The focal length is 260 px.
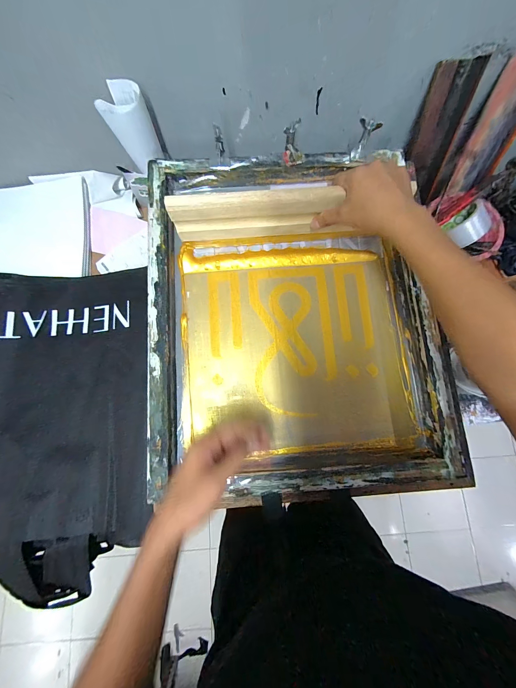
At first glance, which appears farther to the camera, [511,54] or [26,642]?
[26,642]

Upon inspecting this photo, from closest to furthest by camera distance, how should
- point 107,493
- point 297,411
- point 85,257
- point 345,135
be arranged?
point 297,411 → point 107,493 → point 345,135 → point 85,257

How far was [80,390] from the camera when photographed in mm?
550

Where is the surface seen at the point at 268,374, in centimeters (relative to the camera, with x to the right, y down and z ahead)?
(1.7, 5.2, 44.0)

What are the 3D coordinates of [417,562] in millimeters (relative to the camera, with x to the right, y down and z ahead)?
(704, 967, 1166)

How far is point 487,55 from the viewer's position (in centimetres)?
45.4

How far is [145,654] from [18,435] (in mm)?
465

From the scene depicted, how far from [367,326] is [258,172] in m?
0.34

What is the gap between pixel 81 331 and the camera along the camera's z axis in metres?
0.57

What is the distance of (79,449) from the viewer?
0.51 metres

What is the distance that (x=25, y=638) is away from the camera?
121.7 cm

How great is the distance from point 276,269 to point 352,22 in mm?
406

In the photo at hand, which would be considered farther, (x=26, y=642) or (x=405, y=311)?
(x=26, y=642)

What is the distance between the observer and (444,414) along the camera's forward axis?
39.2 cm

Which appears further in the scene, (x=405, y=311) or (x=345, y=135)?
(x=345, y=135)

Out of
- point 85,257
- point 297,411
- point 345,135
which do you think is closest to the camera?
point 297,411

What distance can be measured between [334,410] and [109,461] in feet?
1.42

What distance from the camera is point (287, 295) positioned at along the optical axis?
46.6 cm

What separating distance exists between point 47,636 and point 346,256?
2.12m

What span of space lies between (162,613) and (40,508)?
0.36 metres

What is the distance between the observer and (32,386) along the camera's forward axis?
55.0 centimetres

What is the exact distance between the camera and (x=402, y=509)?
1245 mm

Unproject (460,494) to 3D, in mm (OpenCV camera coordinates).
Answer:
(970, 719, 1261)
